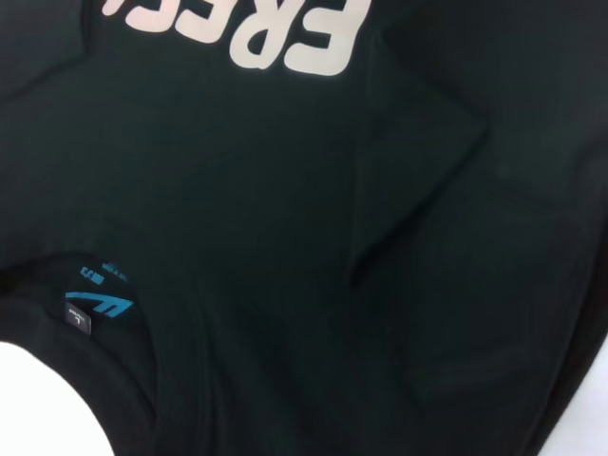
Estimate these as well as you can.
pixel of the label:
(79, 319)
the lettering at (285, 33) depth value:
30 centimetres
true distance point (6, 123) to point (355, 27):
24 centimetres
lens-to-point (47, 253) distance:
33 centimetres
